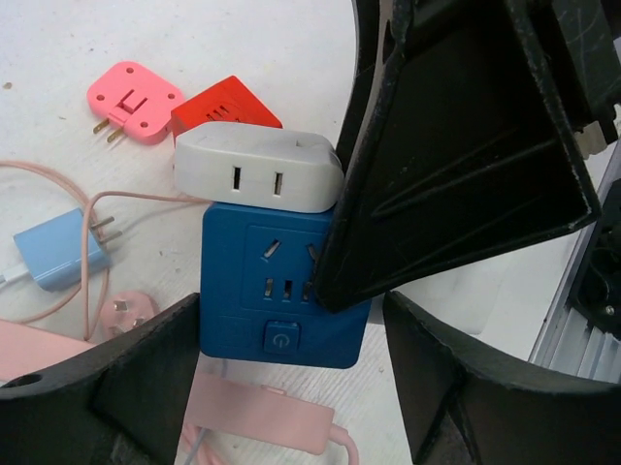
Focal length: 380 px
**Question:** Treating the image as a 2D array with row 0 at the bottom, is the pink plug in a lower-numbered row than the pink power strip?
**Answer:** no

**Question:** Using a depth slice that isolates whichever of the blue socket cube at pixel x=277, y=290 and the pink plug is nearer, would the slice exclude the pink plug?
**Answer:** yes

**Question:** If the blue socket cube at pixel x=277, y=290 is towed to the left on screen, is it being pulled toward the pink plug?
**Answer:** yes

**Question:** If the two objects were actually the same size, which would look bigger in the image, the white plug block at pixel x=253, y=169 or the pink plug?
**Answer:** the white plug block

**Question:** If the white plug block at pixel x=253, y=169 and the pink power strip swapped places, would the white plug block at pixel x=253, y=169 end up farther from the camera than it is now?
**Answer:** yes

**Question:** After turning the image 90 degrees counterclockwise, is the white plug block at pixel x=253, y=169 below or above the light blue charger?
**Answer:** above

